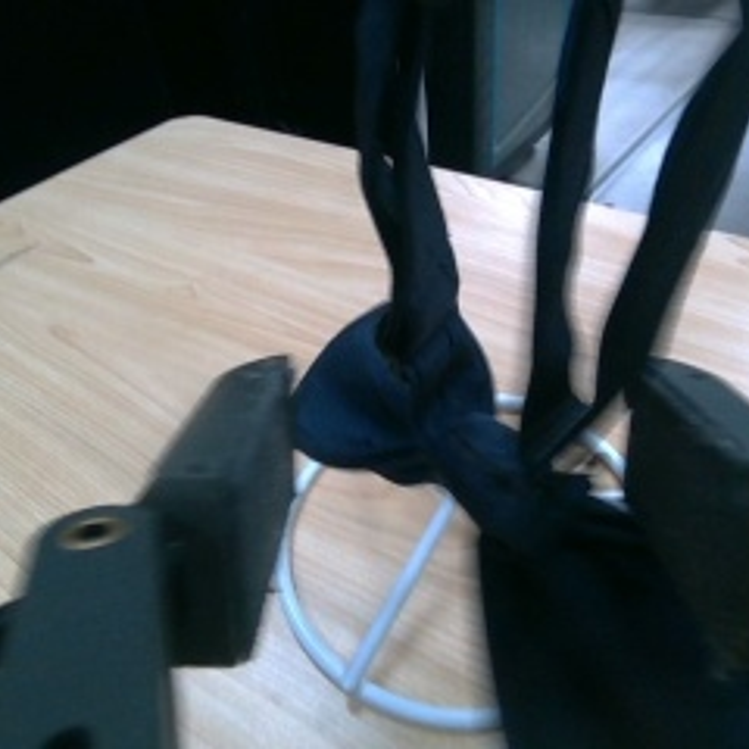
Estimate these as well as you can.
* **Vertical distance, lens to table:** 8.2 in
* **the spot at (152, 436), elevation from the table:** 0.0 in
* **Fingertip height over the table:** 5.0 in
